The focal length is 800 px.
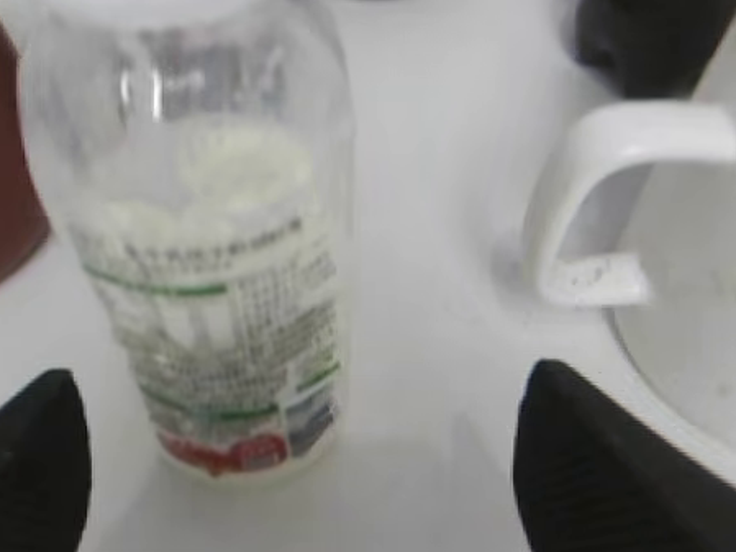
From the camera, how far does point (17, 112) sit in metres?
0.201

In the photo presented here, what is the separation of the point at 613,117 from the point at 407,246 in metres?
0.082

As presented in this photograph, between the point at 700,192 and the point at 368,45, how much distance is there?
0.154 m

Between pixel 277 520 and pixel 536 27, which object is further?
pixel 536 27

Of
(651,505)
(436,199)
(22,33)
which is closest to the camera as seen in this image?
(651,505)

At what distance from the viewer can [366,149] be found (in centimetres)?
25.5

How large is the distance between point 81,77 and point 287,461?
101 millimetres

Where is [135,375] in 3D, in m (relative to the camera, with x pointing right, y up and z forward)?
(-0.044, -0.019, 0.152)

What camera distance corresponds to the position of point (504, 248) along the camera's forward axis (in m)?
0.231

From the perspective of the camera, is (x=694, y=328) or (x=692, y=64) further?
(x=692, y=64)

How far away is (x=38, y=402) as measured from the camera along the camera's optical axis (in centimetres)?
10.3

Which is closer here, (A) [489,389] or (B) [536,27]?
(A) [489,389]

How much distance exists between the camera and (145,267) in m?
0.117

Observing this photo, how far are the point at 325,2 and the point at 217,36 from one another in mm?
220

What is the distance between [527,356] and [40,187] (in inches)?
5.18

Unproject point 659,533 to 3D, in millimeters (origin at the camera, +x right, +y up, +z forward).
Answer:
(29, -25, 82)

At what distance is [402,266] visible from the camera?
226mm

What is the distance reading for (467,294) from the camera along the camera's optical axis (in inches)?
8.68

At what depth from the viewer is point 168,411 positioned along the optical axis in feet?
0.505

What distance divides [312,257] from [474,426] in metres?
0.086

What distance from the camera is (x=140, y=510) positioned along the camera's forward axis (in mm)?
181

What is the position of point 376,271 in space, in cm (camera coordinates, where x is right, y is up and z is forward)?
(0.2, 0.1, 22.5)

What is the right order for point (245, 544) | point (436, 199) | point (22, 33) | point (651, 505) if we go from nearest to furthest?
point (651, 505) → point (245, 544) → point (436, 199) → point (22, 33)
